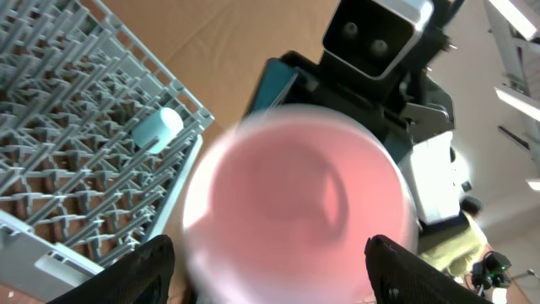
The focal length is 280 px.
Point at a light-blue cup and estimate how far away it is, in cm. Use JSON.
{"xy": [162, 125], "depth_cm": 54.7}
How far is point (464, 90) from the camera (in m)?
3.35
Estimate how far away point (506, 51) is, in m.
2.92
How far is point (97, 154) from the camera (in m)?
0.48
